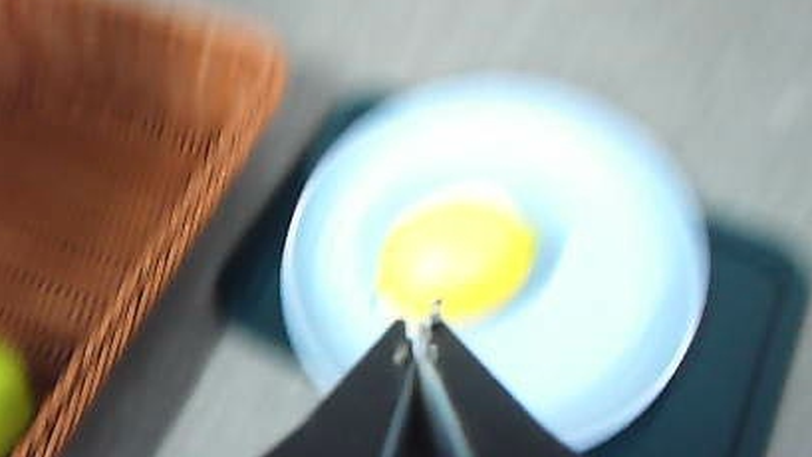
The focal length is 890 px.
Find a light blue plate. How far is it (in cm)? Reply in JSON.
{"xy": [592, 336], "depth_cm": 42.3}
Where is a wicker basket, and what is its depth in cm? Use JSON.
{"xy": [24, 187], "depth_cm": 48.5}
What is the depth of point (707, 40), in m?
0.544
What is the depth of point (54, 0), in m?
0.496
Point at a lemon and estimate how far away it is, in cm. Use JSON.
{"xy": [461, 253], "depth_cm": 39.6}
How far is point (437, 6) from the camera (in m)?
0.568
